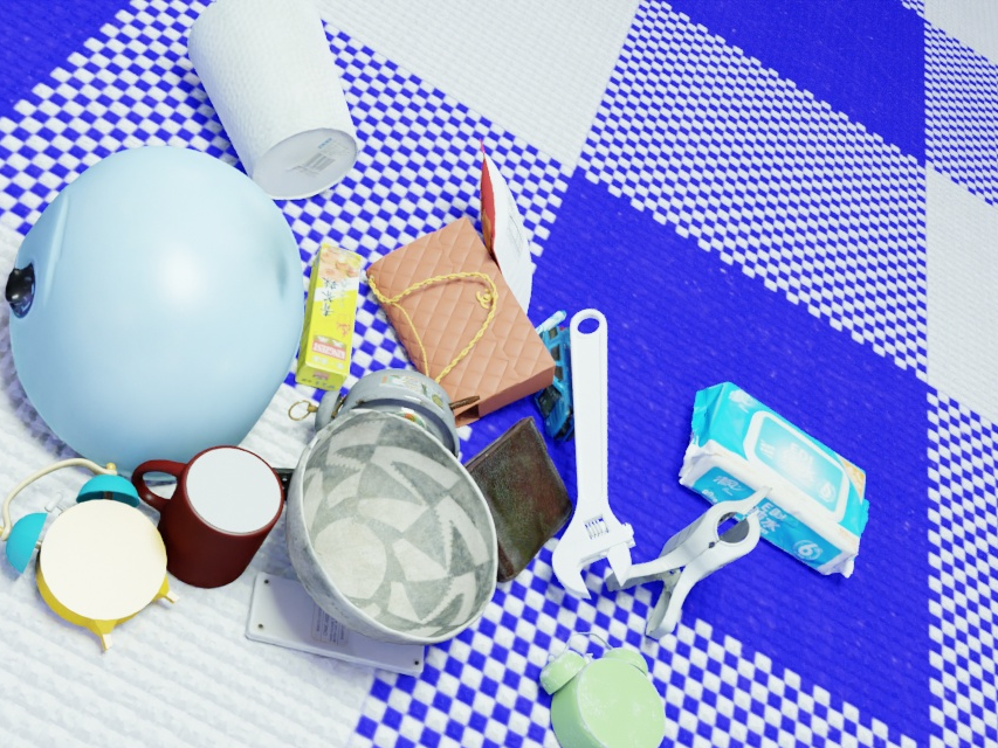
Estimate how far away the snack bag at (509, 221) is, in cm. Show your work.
Edge pixels: (481, 149), (531, 291)
True span across the view ≈ 14.6 cm
Span in the image = √((531 − 481)² + (291 − 149)²) = 151 px
Focal length ≈ 1070 px
Depth = focal length × true span / span in the image = 1070 × 14.6 / 151 = 103.5 cm
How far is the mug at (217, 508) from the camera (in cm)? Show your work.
Edge pixels: (134, 487), (284, 487)
True span across the view ≈ 10.7 cm
Span in the image = 284 − 134 = 150 px
Depth = focal length × true span / span in the image = 1070 × 10.7 / 150 = 76.3 cm
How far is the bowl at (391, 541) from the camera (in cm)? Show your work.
Edge pixels: (381, 409), (381, 640)
True span across the view ≈ 17.1 cm
Span in the image = 640 − 409 = 231 px
Depth = focal length × true span / span in the image = 1070 × 17.1 / 231 = 79.2 cm
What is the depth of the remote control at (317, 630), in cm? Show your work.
Edge pixels: (248, 608), (425, 649)
True span across the view ≈ 13.5 cm
Span in the image = √((425 − 248)² + (649 − 608)²) = 182 px
Depth = focal length × true span / span in the image = 1070 × 13.5 / 182 = 79.4 cm
